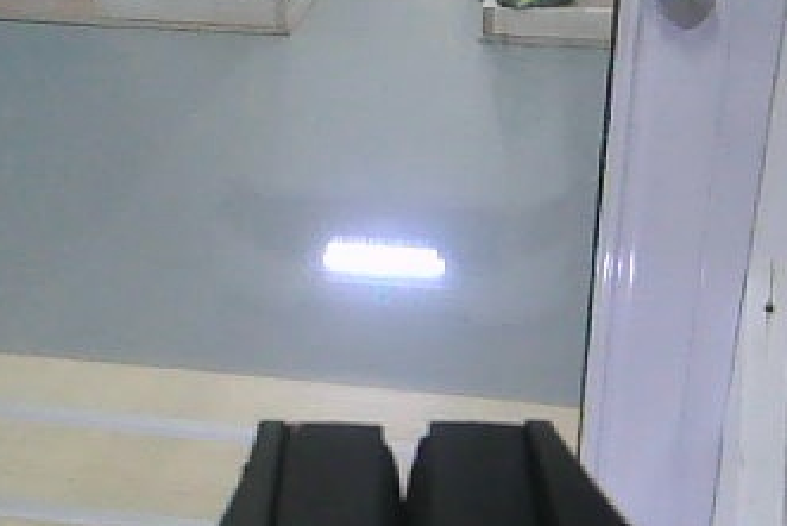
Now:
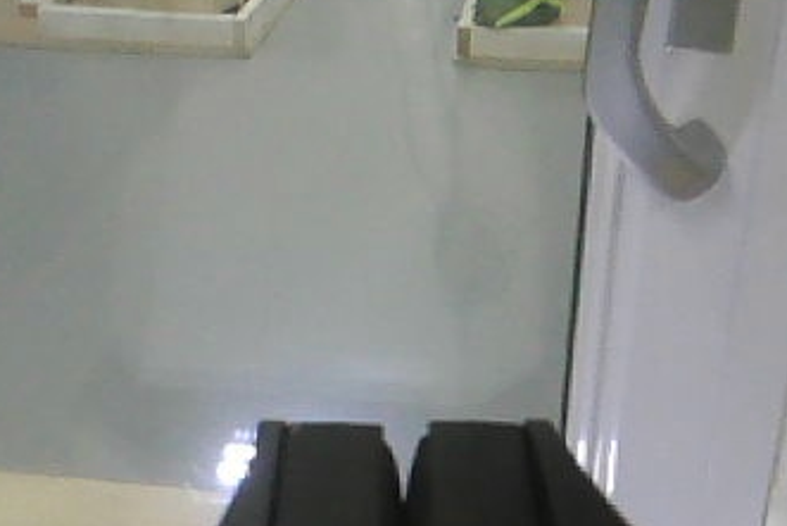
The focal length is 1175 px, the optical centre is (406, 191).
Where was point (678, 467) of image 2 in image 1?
[682, 242]
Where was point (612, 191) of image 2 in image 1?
[634, 30]
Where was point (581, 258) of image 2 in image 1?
[612, 84]
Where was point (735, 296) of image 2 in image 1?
[721, 107]
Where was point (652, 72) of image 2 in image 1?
out of view
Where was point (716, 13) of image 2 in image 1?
out of view
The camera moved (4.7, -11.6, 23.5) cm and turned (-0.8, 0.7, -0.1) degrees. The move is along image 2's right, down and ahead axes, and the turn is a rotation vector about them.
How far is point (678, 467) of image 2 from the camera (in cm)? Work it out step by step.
In image 1: (682, 242)
Lens distortion: small
Without the rotation = (682, 242) rotated by (0.8, -0.7, 0.1) degrees = (667, 226)
Parallax in y = 226 - 467 = -241 px
Pixels from centre = 226 - 191 = 35 px
Depth = (focal length * move down - pixels from centre * move ahead) / parallax = (1175 * (-11.6) - 35 * 23.5) / (-241) = (-13630 - 822.5) / (-241) = -14452.5 / (-241) = 60.0 cm
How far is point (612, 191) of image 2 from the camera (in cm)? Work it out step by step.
In image 1: (634, 30)
Lens distortion: small
Without the rotation = (634, 30) rotated by (0.8, -0.7, 0.1) degrees = (620, 14)
Parallax in y = 14 - 191 = -177 px
Pixels from centre = 14 - 191 = -177 px
Depth = (focal length * move down - pixels from centre * move ahead) / parallax = (1175 * (-11.6) - (-177) * 23.5) / (-177) = (-13630 - (-4159.5)) / (-177) = -9470.5 / (-177) = 53.5 cm
